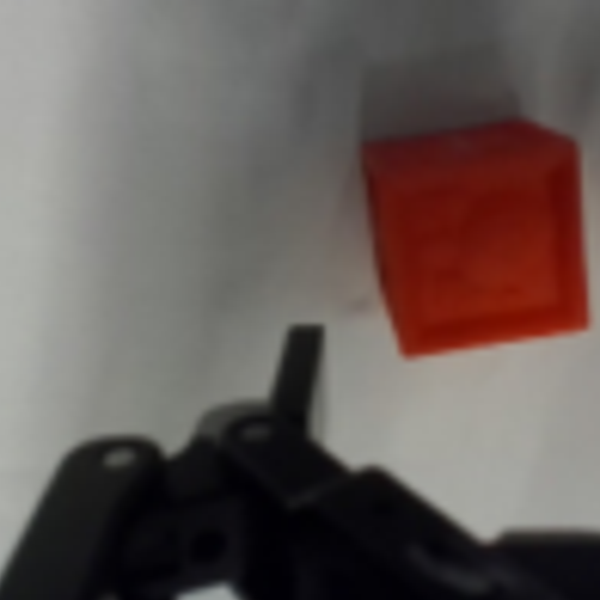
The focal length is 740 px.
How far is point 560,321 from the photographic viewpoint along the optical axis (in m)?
0.203

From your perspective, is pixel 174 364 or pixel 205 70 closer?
pixel 205 70

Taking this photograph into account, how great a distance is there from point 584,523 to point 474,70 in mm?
182

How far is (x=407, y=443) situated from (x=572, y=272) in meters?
0.105

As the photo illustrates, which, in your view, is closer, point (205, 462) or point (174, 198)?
point (205, 462)

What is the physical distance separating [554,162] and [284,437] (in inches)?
4.67

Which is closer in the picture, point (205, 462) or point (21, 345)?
point (205, 462)

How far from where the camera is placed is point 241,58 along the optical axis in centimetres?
22.7

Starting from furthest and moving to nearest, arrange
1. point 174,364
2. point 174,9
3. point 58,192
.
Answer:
1. point 174,364
2. point 58,192
3. point 174,9

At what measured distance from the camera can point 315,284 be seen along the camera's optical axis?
25.3 centimetres

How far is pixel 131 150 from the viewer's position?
0.780 ft

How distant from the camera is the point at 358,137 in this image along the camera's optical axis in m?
0.235

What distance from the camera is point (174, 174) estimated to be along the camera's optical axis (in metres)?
0.240

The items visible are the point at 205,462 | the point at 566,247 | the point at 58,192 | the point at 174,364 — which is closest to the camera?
the point at 205,462

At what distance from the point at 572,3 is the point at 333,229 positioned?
106 mm

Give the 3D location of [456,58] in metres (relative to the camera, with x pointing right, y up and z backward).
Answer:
(0.049, 0.077, -0.226)

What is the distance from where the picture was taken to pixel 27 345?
0.262m

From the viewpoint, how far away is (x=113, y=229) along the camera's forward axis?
24.7 cm

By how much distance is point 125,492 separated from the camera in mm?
100

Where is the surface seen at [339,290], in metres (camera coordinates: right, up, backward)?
(0.014, 0.003, -0.254)

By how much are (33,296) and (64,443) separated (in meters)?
0.055

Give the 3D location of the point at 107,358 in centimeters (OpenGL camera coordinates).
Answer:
(-6.4, -1.9, -26.3)

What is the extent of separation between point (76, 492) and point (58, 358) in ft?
0.560
